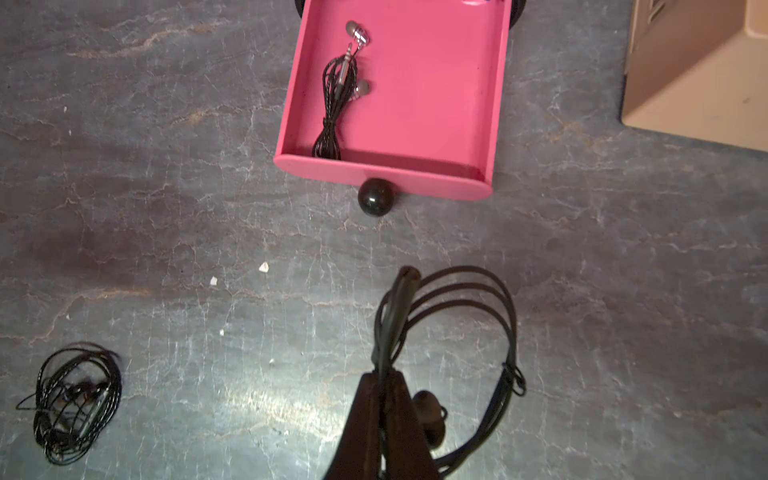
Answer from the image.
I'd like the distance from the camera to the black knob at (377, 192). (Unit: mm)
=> 212
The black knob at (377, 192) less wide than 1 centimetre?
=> no
